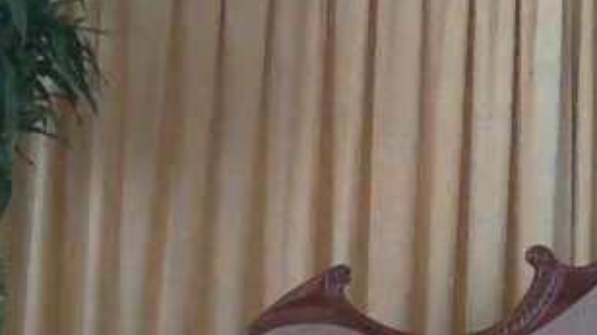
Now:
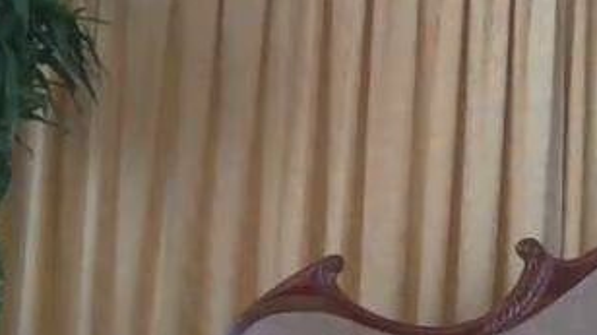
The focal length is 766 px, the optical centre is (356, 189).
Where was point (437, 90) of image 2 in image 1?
[442, 95]
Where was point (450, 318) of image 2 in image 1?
[459, 328]
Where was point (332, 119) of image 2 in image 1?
[337, 126]
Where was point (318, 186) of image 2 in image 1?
[324, 195]
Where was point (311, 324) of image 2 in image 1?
out of view
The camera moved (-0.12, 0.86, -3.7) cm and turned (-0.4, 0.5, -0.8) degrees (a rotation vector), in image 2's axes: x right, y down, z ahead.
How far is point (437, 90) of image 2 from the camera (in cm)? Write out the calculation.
Match in image 1: (442, 95)
Lens distortion: small
With the camera's turn undone = (442, 95) rotated by (0.4, -0.5, 0.8) degrees = (437, 91)
Disparity in y = 91 - 90 = 1 px, too small to triangulate
Depth by eye ~ 269.5 cm
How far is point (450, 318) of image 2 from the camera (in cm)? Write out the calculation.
Match in image 1: (459, 328)
Lens distortion: small
With the camera's turn undone = (459, 328) rotated by (0.4, -0.5, 0.8) degrees = (450, 324)
Disparity in y = 324 - 318 = 6 px, too small to triangulate
Depth by eye ~ 266.8 cm
